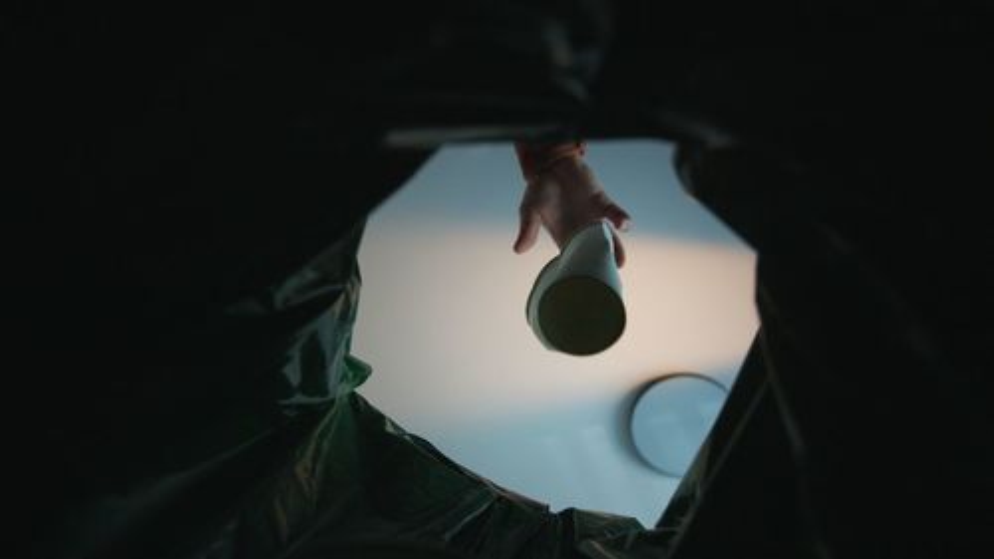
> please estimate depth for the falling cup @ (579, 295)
About 64.7 centimetres.
